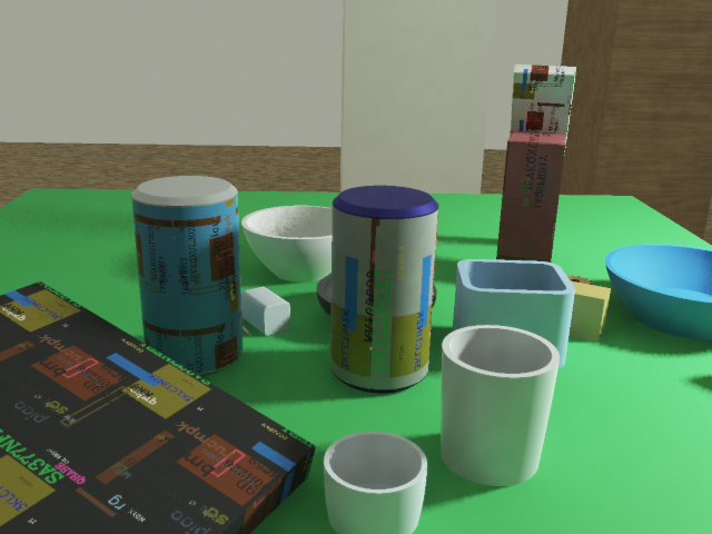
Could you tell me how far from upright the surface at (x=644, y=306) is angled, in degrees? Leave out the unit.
33
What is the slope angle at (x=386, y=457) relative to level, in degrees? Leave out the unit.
87
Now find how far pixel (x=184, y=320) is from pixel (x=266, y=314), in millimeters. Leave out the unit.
84
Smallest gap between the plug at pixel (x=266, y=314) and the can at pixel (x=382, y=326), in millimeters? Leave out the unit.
57
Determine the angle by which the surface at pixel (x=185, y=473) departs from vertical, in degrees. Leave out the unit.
77
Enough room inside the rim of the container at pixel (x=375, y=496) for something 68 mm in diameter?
Nope
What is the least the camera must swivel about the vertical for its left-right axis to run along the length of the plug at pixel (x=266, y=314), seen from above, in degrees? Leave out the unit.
55
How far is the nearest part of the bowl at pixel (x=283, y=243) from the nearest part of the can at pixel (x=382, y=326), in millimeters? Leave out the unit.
111
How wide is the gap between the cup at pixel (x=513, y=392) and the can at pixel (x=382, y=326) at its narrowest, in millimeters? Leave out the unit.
48
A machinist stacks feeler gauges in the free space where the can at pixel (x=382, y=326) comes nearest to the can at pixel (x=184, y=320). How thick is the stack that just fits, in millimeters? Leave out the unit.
63
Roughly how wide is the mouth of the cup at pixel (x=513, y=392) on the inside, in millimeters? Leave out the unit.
53
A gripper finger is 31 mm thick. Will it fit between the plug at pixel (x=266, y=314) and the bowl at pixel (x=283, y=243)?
Yep
